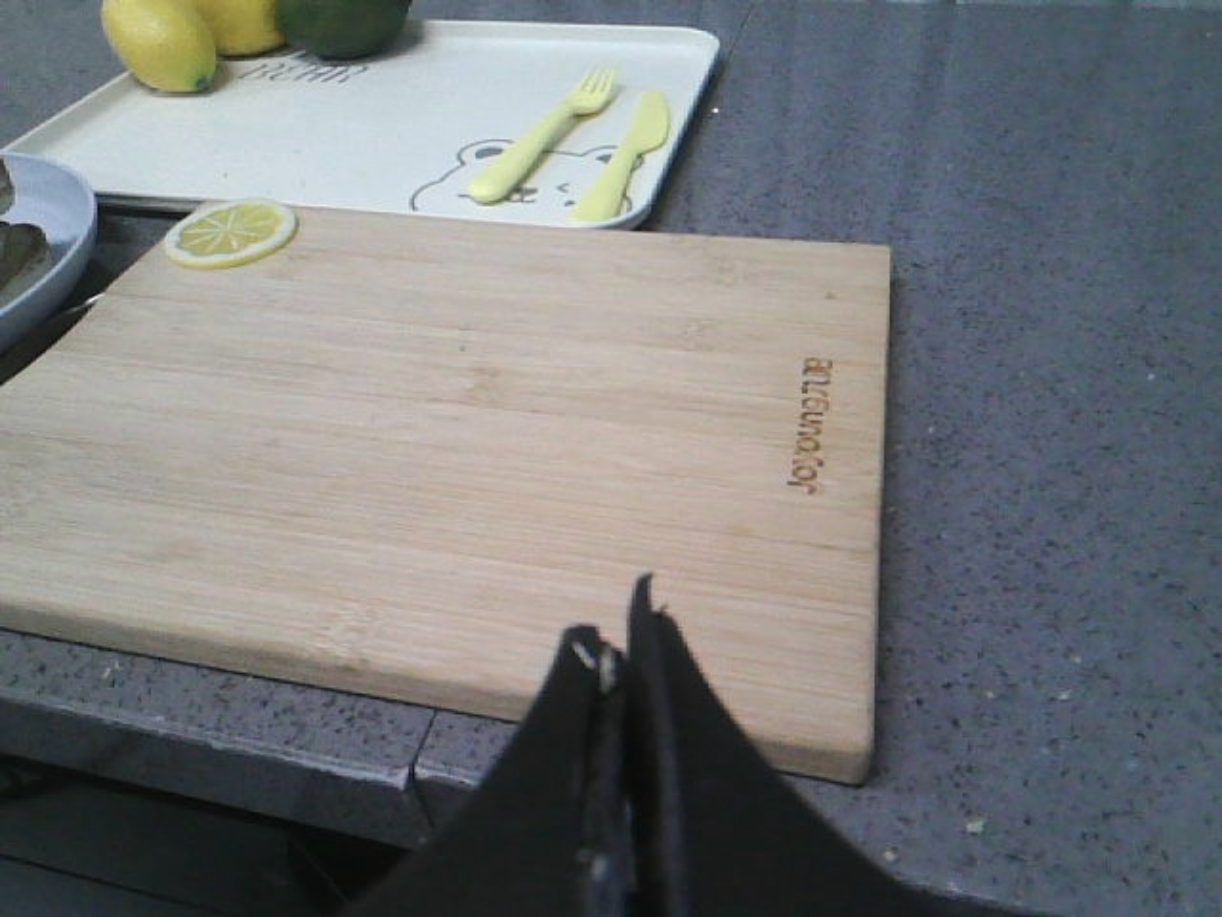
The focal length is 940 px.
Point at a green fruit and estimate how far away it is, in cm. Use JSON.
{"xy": [346, 29], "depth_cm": 61.4}
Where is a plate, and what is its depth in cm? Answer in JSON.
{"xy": [58, 201], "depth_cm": 46.5}
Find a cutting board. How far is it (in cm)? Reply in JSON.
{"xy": [384, 453], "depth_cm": 31.8}
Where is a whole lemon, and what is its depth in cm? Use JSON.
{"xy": [163, 42], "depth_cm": 58.2}
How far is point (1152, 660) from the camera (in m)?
0.26
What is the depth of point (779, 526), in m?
0.28
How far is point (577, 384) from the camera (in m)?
0.34
